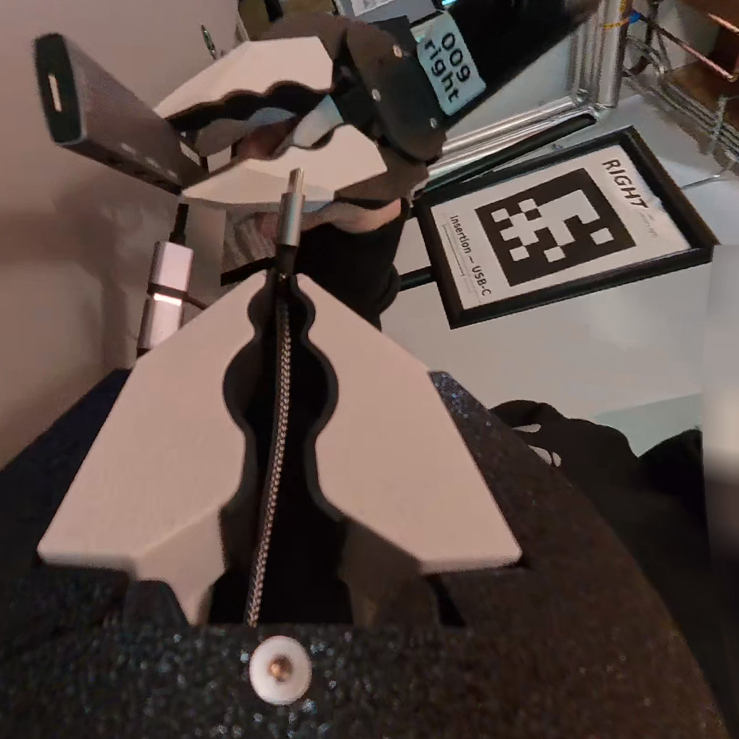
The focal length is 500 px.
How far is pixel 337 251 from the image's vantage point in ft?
1.044

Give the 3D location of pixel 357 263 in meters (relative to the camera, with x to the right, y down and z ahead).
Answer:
(-0.010, -0.070, 0.323)

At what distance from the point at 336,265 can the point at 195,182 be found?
0.171m

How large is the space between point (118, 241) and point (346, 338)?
17.7 centimetres

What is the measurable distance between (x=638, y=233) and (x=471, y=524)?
707mm

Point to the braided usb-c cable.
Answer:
[277,462]

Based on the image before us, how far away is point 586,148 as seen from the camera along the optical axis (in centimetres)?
75.1

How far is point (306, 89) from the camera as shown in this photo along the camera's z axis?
0.657 ft

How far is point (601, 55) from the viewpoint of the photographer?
11.507 ft

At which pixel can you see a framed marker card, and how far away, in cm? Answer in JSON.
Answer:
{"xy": [569, 231], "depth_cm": 70.3}

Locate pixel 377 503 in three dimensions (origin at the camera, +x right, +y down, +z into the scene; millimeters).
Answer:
(0, 19, 74)

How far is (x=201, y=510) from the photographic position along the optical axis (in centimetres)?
6.8

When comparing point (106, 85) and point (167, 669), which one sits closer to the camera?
point (167, 669)

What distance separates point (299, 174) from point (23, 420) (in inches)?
4.67

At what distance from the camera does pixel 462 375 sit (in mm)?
3042

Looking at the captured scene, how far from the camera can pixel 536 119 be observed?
3.928m

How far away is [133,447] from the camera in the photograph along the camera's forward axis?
0.248ft
